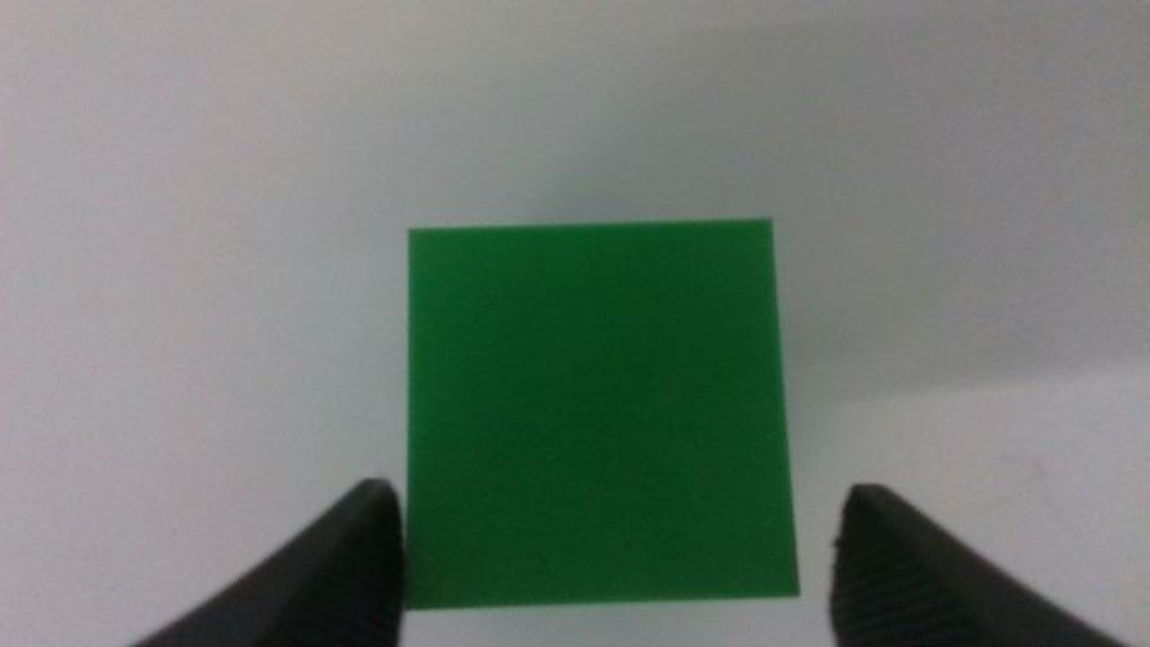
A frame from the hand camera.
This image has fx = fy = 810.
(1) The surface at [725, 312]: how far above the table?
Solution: 5.1 cm.
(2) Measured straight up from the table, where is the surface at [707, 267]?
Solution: 5.1 cm.
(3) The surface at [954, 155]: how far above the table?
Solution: 0.0 cm.
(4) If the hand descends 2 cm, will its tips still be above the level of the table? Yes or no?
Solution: Yes.
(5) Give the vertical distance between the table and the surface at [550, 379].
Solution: 5.2 cm.
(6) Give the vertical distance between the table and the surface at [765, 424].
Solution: 5.3 cm.
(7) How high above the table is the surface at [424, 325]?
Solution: 5.2 cm.
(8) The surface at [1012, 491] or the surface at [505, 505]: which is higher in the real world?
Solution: The surface at [505, 505].
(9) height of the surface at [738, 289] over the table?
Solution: 5.1 cm.
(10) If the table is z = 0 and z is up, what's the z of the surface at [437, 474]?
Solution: 5.3 cm.
